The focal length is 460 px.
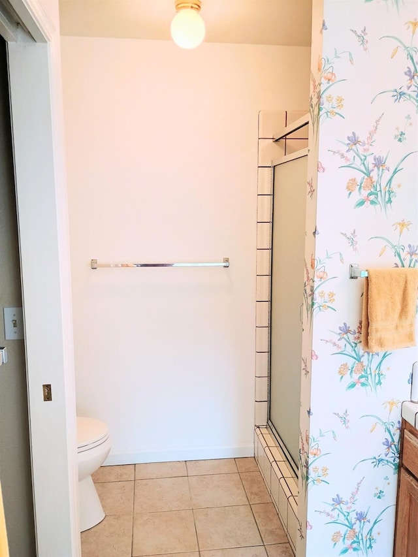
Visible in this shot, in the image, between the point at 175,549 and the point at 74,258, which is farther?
the point at 74,258

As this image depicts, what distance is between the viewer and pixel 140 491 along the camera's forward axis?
2451mm

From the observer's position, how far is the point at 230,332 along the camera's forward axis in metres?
2.71

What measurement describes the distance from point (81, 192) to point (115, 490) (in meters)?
1.62

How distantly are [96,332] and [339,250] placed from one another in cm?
152

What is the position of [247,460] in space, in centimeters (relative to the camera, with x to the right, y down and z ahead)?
(24, 110, 277)

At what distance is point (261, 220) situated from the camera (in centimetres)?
264

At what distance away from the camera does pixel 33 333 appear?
1477 mm

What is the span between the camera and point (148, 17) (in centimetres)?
216

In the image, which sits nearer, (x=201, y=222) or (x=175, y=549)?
(x=175, y=549)

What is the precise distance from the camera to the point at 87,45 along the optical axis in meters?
2.40

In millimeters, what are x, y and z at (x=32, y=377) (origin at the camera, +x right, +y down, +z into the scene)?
(-576, 321, 1489)

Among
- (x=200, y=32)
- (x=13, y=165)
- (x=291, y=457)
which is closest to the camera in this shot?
(x=13, y=165)

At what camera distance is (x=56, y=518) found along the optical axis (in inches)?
61.0

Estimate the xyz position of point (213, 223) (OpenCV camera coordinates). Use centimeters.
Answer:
(2, -31, 262)

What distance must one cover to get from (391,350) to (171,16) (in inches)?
70.2

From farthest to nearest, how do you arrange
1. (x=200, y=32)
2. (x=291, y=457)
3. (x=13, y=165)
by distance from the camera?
(x=291, y=457)
(x=200, y=32)
(x=13, y=165)

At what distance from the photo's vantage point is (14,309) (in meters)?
1.51

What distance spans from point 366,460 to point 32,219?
150 centimetres

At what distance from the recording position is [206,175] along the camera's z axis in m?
2.58

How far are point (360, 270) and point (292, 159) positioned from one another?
2.71 feet

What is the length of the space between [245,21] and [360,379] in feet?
5.71
